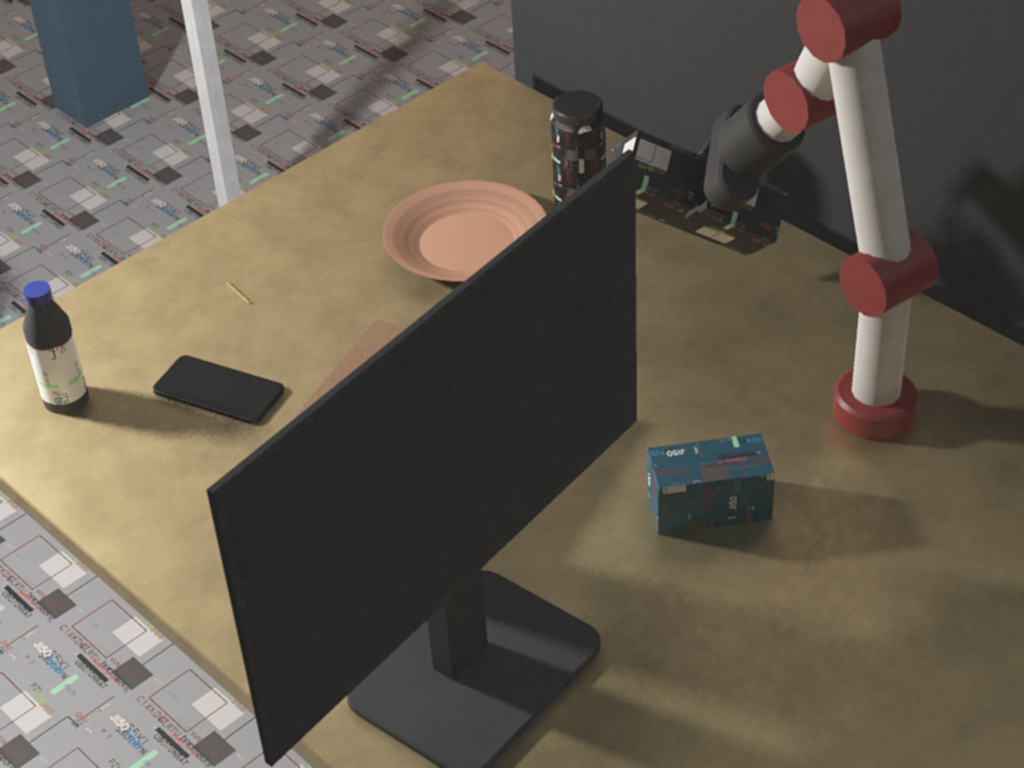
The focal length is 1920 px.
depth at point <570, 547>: 2.0 m
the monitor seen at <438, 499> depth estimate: 1.7 m
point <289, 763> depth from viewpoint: 2.9 m
